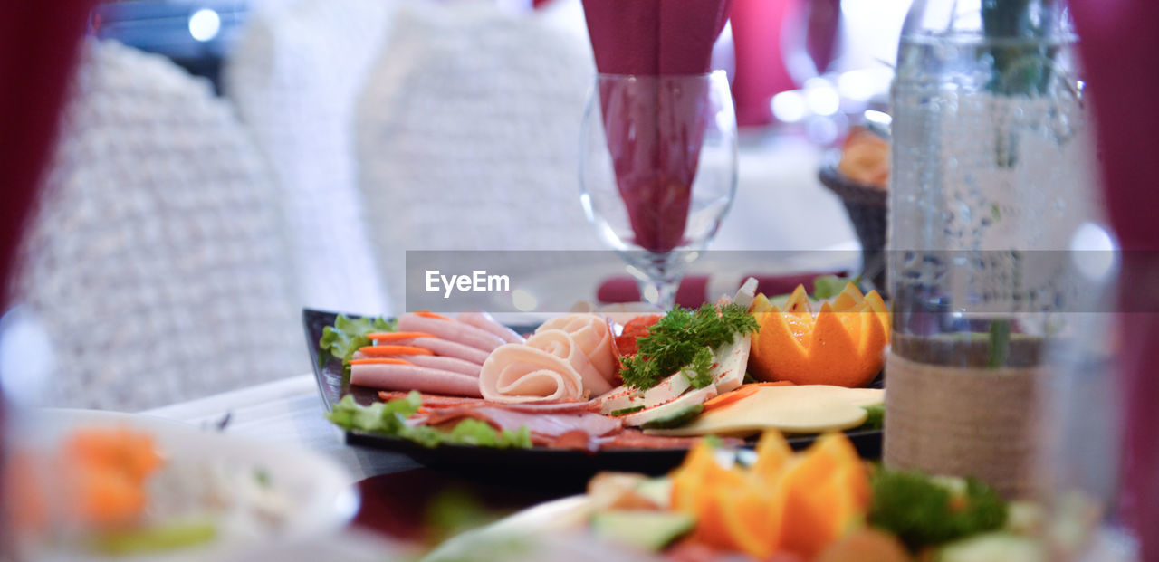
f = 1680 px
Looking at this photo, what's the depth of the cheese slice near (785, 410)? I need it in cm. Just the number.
88.1
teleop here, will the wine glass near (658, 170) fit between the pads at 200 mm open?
Yep.
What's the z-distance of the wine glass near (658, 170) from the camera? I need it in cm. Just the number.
105.5
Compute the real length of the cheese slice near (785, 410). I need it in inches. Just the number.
5.0
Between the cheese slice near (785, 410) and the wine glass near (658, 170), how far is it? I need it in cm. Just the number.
22.9
